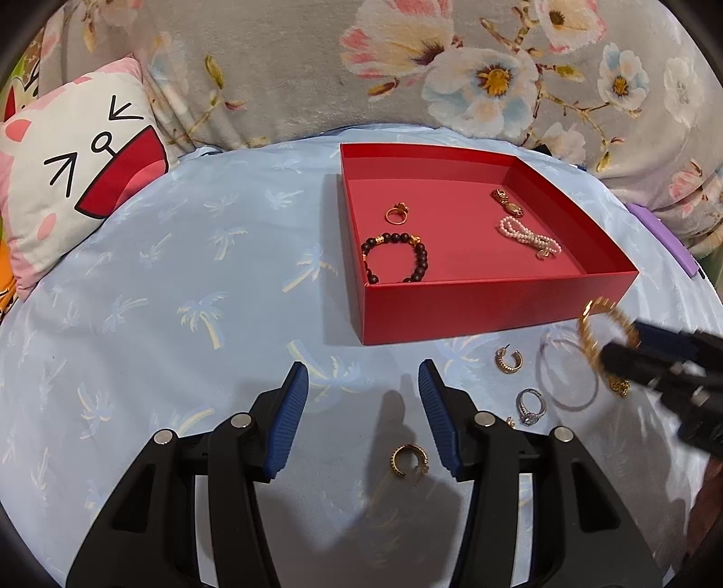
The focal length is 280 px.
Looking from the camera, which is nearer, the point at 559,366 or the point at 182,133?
the point at 559,366

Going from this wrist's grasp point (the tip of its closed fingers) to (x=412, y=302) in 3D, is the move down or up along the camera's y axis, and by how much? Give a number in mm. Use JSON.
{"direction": "up", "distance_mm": 30}

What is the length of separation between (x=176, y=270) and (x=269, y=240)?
0.294 feet

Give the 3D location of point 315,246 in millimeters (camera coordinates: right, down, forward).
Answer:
(-39, -40, 229)

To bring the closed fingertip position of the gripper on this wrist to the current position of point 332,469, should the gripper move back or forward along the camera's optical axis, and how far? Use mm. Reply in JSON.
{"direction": "back", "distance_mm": 21}

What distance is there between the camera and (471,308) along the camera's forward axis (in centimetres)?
14.6

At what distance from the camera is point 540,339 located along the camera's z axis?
6.48 inches

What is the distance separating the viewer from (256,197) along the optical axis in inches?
11.29

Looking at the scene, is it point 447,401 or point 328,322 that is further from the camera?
point 328,322

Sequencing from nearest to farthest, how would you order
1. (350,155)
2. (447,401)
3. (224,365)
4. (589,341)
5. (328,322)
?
(447,401), (589,341), (224,365), (328,322), (350,155)

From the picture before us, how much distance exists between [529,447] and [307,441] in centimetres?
9.8

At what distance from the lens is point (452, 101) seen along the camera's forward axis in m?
0.384

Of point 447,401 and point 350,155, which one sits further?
point 350,155

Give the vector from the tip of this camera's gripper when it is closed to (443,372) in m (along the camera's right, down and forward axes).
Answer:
(0.047, 0.010, 0.018)

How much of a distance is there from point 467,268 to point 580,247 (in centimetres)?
14.6

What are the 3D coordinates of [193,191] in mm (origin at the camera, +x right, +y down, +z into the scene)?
(-227, -137, 307)

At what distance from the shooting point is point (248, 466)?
0.199 feet

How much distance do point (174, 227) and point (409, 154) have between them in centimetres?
28.9

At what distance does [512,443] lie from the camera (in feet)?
0.202

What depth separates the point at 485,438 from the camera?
0.218 ft

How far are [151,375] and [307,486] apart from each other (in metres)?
0.119

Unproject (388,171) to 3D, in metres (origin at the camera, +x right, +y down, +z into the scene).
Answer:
(0.032, -0.150, 0.317)

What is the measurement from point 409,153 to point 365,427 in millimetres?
300

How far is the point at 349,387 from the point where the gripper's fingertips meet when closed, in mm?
20

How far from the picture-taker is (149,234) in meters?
0.248

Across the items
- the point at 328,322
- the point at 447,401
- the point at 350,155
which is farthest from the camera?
the point at 350,155

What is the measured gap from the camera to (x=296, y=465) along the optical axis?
110mm
